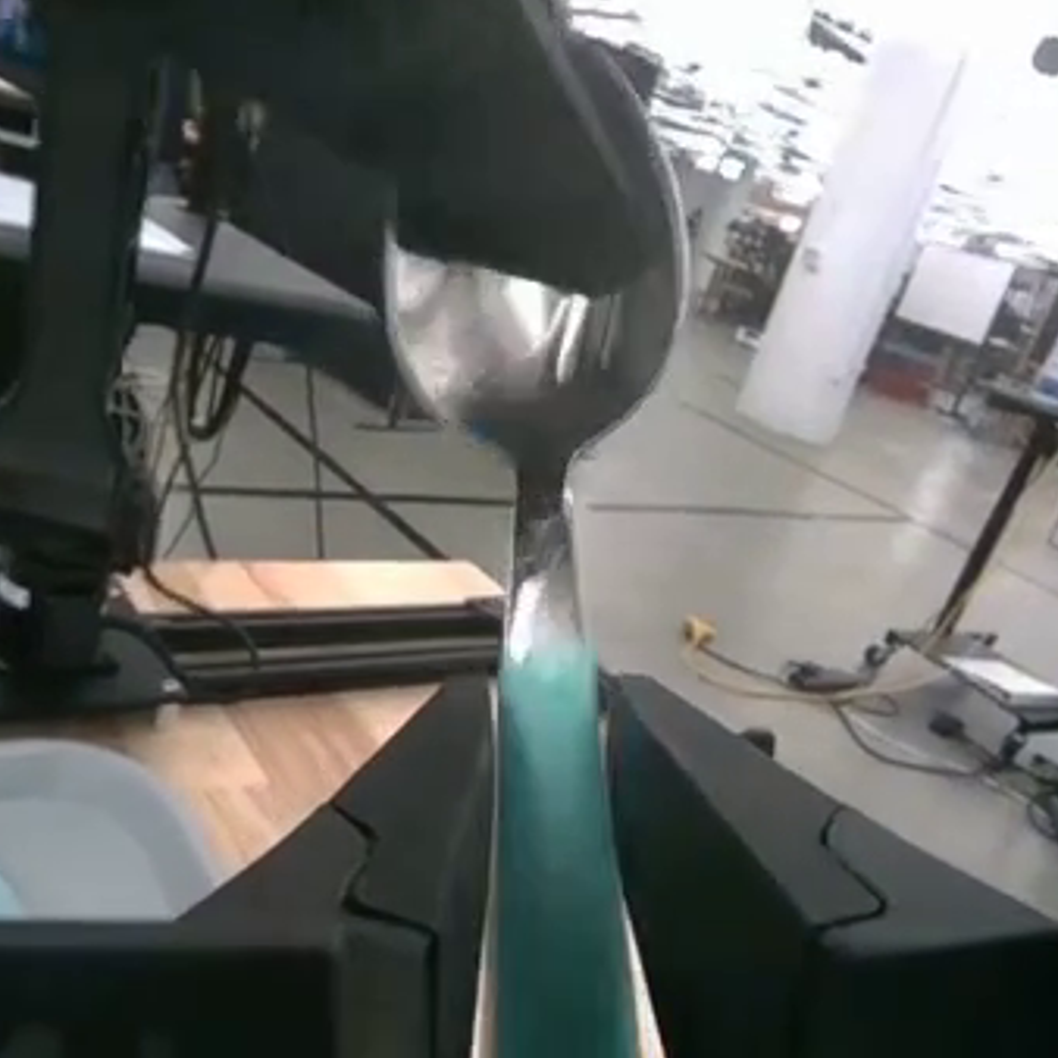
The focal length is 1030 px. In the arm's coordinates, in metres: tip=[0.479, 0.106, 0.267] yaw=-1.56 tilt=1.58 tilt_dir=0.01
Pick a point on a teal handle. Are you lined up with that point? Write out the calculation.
Teal handle: at (561, 1034)
Where the gripper would land, going straight down: (548, 712)
Error right in the picture ≈ 0.004 m
Error up in the picture ≈ -0.029 m
Picture right, in the arm's axes = (cos(yaw), sin(yaw)) = (cos(-1.56), sin(-1.56)) = (0.011, -1.000)
Picture up, in the arm's axes = (-sin(yaw), cos(yaw)) = (1.000, 0.011)
Move = error right × picture right + error up × picture up = 0.004 × (0.011, -1.000) + (-0.029) × (1.000, 0.011) = (-0.029, -0.004) m
Goal = tip + move = (0.479, 0.106) + (-0.029, -0.004) = (0.450, 0.102) m
Length of the move = √((-0.029)² + (-0.004)²) = 0.029 m
Lined up (within 0.02 m)? 0.029 ≥ 0.02, so no
